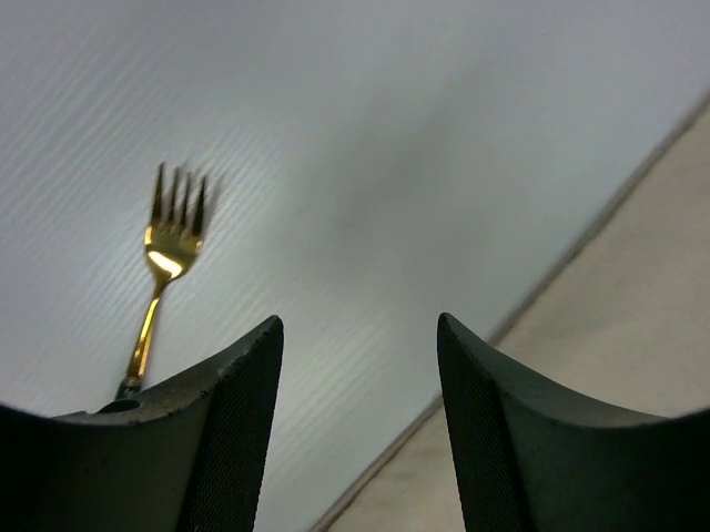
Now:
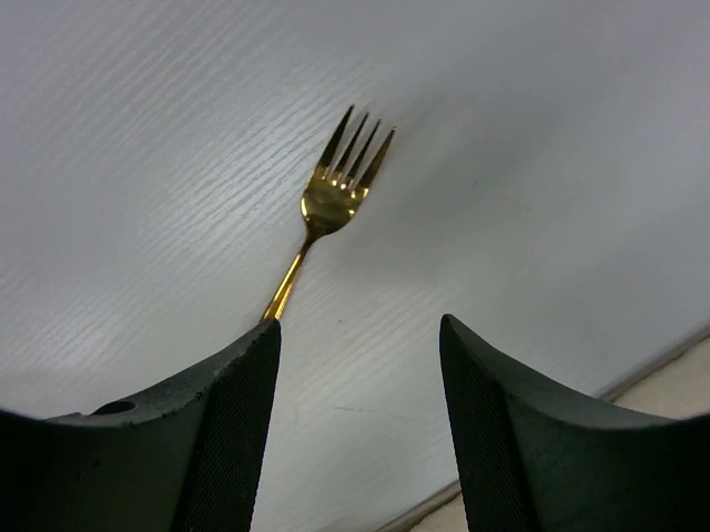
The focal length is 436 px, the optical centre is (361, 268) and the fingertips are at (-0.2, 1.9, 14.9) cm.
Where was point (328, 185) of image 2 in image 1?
[166, 234]
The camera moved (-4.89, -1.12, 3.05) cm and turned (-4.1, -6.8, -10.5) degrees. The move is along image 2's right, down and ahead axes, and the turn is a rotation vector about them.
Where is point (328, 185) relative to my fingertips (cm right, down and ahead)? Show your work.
Same point in image 1: (166, 234)
Lens distortion: small
Corrected for the turn = (166, 234) rotated by (4.1, 6.8, 10.5) degrees = (235, 175)
Parallax in x = 235 - 328 = -93 px
Pixels from centre = 235 - 361 = -126 px
Depth = (focal length × move right - pixels from centre × move ahead) / parallax = (436 × (-4.89) - (-126) × 3.05) / (-93) = (-2132.04 - (-384.3)) / (-93) = -1747.74 / (-93) = 18.8 cm
Right of the camera = (x - centre x) × depth / focal length = (328 - 361) × 18.8 / 436 = -1.4 cm
Down from the camera = (y - centre y) × depth / focal length = (185 - 268) × 18.8 / 436 = -3.6 cm
Offset = (right, down, depth) - fingertips = (-1.4, -3.6, 18.8) - (-0.2, 1.9, 14.9) = (-1.2, -5.5, 3.9) cm
Would closing now pinch that exact spot? no
